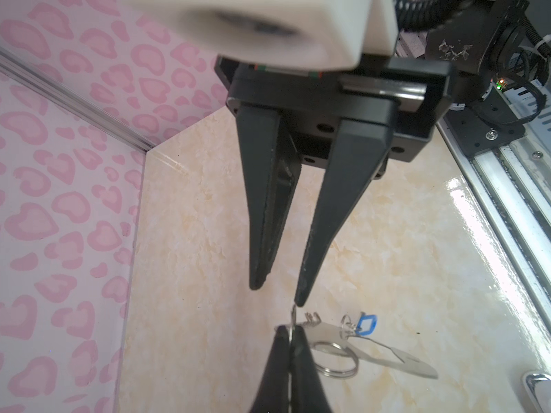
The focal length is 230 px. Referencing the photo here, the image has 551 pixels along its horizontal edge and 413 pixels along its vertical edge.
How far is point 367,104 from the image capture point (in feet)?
0.29

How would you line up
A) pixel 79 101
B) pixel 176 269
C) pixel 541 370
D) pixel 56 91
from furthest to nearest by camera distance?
pixel 79 101, pixel 56 91, pixel 176 269, pixel 541 370

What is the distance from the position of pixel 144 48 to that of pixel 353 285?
0.65m

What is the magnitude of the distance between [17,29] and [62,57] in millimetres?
69

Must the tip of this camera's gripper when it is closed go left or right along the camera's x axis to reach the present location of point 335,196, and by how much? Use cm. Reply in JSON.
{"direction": "right", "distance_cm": 2.0}

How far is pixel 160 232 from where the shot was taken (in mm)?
588

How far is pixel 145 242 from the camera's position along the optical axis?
60.6 cm

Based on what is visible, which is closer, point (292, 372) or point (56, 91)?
point (292, 372)

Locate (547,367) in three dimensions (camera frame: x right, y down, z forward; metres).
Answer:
(0.284, 0.157, 0.226)

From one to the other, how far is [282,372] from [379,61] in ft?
0.36

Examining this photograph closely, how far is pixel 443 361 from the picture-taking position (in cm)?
26.6

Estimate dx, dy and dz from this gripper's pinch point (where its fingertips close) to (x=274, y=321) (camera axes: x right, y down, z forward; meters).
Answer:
(-0.005, 0.126, 0.287)

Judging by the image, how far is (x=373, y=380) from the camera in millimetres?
293

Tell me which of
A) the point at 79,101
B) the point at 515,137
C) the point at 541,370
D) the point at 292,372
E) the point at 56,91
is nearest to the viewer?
the point at 292,372

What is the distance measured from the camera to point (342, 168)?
0.09m

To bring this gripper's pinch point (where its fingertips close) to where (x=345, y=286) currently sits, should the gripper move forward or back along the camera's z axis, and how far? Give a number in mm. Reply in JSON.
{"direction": "forward", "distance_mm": 251}

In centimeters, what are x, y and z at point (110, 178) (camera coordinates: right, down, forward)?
(-44.4, -7.0, 65.5)

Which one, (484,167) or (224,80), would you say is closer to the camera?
(224,80)

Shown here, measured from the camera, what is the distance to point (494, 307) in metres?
0.26

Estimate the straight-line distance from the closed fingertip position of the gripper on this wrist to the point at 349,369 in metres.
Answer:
0.28

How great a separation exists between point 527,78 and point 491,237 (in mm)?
222

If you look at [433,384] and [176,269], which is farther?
[176,269]

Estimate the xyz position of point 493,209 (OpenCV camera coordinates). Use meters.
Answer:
(0.287, 0.004, 0.287)

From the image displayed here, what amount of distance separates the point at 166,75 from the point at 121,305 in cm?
54.6

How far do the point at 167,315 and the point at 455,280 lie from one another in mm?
513

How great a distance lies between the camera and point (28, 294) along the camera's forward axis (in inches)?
17.81

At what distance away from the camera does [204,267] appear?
48.6cm
